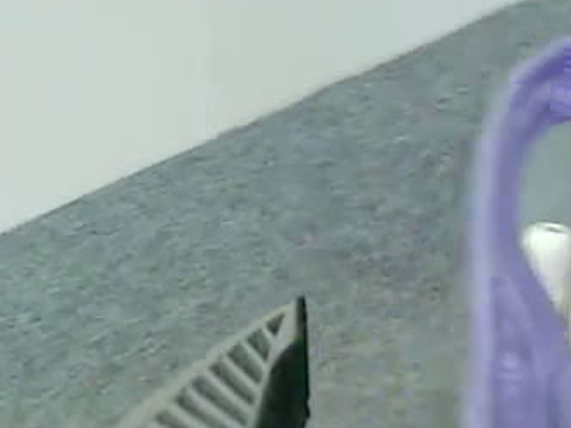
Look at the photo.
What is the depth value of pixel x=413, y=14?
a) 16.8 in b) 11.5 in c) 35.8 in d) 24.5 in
d
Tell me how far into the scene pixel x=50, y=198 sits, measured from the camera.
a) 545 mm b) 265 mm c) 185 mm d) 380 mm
a
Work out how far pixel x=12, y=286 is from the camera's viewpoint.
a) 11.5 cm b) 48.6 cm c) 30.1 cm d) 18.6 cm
b
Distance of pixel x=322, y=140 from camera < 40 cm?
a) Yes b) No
b
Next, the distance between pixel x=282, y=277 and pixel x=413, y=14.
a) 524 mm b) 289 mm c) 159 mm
b
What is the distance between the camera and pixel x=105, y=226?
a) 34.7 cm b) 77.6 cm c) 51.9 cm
c
